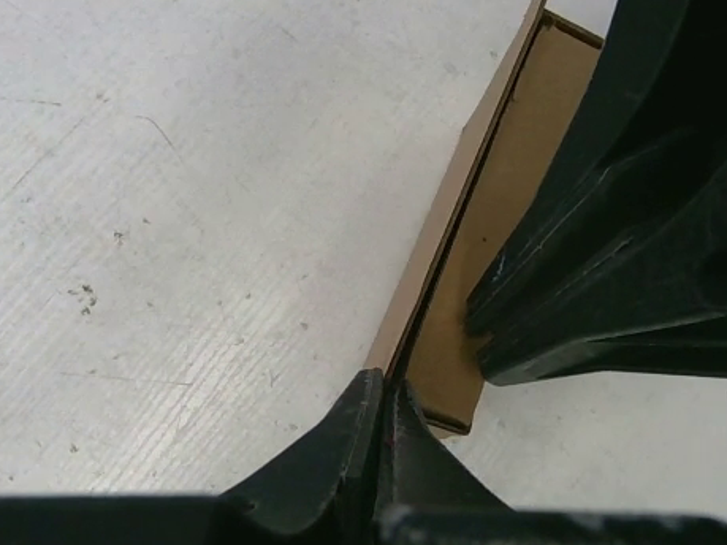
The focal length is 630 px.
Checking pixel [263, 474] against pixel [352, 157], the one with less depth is pixel [263, 474].
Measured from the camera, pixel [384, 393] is 13.0 cm away.
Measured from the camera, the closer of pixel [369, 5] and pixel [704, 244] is pixel [704, 244].
